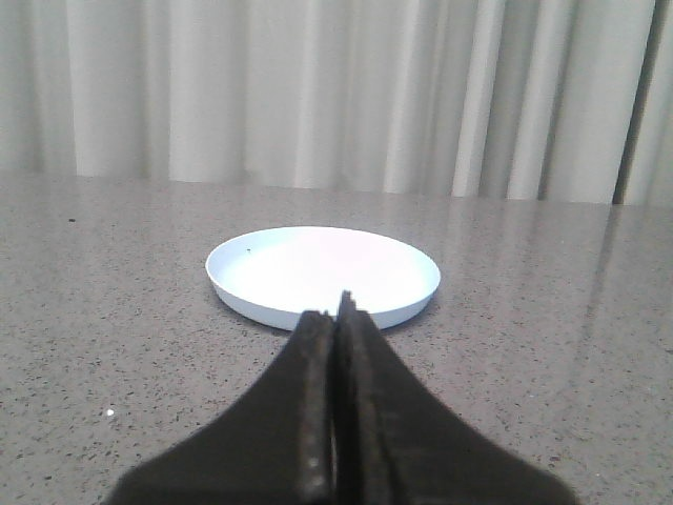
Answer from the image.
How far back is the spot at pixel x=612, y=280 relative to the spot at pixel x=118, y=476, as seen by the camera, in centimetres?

25.2 cm

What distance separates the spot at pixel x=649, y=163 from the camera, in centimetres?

77.4 cm

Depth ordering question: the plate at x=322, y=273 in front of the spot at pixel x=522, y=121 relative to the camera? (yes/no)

yes

